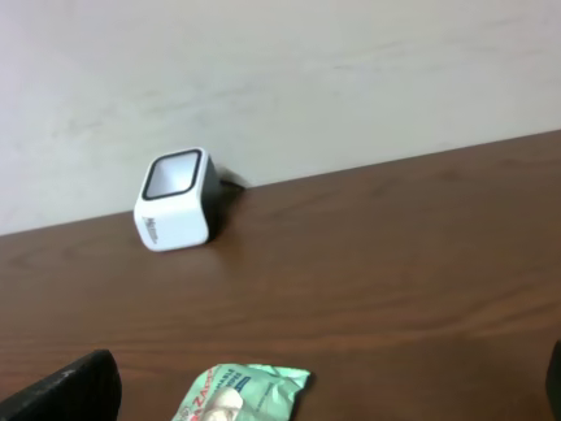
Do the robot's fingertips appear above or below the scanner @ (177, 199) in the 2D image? below
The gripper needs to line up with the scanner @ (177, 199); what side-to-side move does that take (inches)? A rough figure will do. left by 7 inches
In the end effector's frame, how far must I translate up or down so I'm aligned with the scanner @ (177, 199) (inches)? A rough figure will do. down by 4 inches
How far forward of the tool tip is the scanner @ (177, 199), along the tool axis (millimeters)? 391 millimeters
